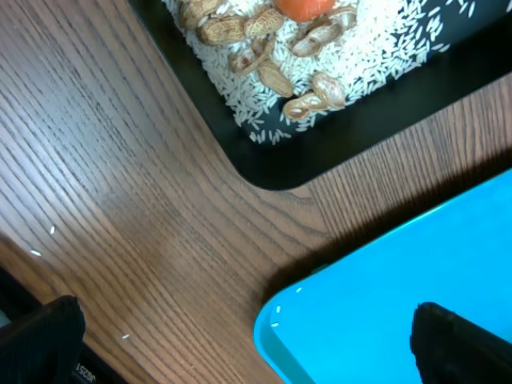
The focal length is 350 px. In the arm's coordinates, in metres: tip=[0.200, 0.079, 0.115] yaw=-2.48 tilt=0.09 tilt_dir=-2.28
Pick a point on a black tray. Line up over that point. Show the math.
Black tray: pixel (501, 42)
Spot straight below the gripper: (229, 162)
Gap right in the image ≈ 0.135 m
Gap up in the image ≈ 0.068 m
Image right, in the arm's axes = (cos(yaw), sin(yaw)) = (cos(-2.48), sin(-2.48)) = (-0.789, -0.614)
Image up, in the arm's axes = (-sin(yaw), cos(yaw)) = (0.614, -0.789)
Move = gap right × image right + gap up × image up = 0.135 × (-0.789, -0.614) + 0.068 × (0.614, -0.789) = (-0.065, -0.137) m
Target = tip + move = (0.200, 0.079) + (-0.065, -0.137) = (0.135, -0.058) m
Length of the move = √((-0.065)² + (-0.137)²) = 0.152 m
Already lined up (within 0.02 m)? 0.152 ≥ 0.02, so no
